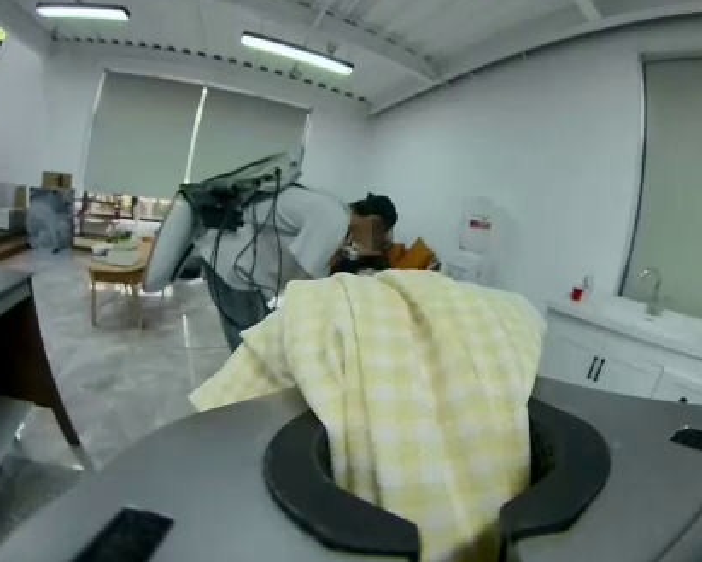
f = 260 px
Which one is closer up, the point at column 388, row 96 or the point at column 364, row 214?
The point at column 364, row 214.
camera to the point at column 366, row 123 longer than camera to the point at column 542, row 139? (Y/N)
Y.
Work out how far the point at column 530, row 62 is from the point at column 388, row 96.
About 7.6 feet.
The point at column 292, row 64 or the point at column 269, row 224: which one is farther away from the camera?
The point at column 292, row 64.
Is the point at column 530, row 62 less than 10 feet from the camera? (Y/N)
Y.
